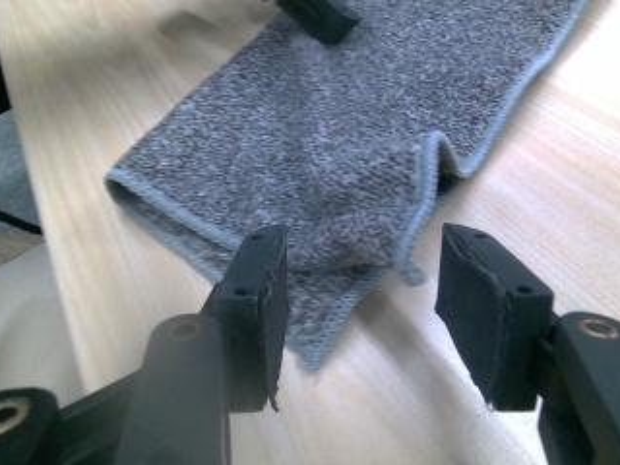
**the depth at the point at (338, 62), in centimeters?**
Looks like 19.9 centimeters.

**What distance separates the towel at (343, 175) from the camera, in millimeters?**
Roughly 144 millimeters.

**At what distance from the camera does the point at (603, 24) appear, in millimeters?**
The depth is 193 millimeters.

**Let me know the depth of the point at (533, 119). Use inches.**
The point at (533, 119) sits about 6.8 inches away.

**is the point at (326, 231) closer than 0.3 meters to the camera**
Yes

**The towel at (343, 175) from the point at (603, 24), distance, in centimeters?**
They're about 15.9 centimeters apart.

